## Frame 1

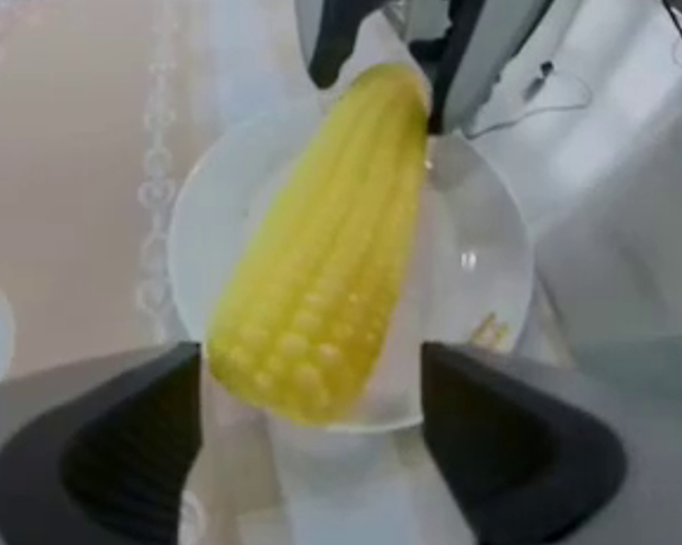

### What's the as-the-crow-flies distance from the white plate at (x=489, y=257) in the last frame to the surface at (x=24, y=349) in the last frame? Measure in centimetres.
19.7

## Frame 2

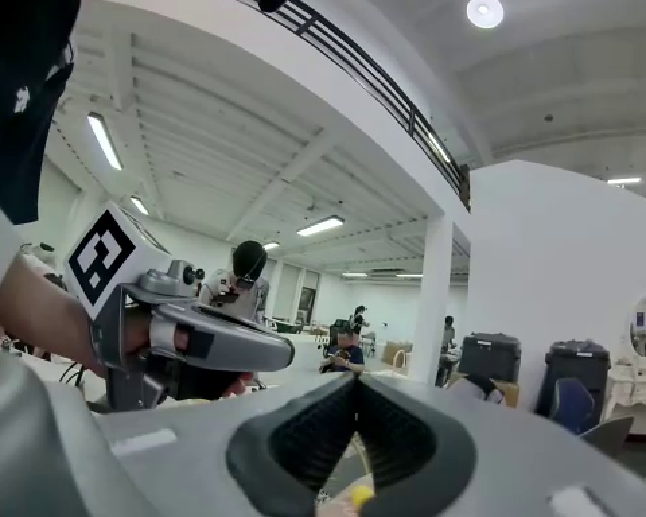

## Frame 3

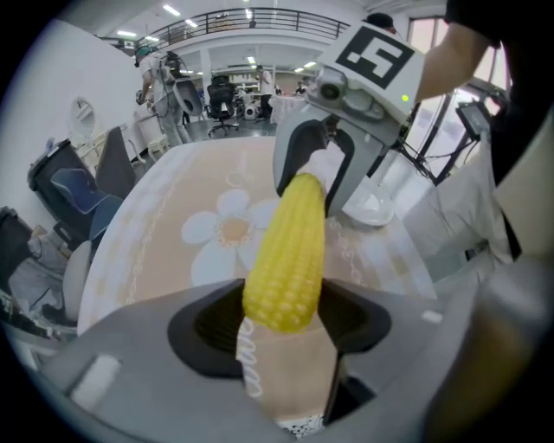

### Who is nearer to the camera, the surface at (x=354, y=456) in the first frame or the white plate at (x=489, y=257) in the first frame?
surface at (x=354, y=456) in the first frame

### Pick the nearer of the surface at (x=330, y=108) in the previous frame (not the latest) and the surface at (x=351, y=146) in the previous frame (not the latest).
surface at (x=330, y=108) in the previous frame (not the latest)

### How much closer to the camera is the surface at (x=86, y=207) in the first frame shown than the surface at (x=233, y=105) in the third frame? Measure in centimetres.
209.3

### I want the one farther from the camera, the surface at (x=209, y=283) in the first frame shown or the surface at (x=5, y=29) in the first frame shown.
surface at (x=5, y=29) in the first frame shown

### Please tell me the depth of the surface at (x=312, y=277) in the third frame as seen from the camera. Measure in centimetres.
7.1

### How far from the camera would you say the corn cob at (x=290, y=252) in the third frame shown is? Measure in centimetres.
7.7

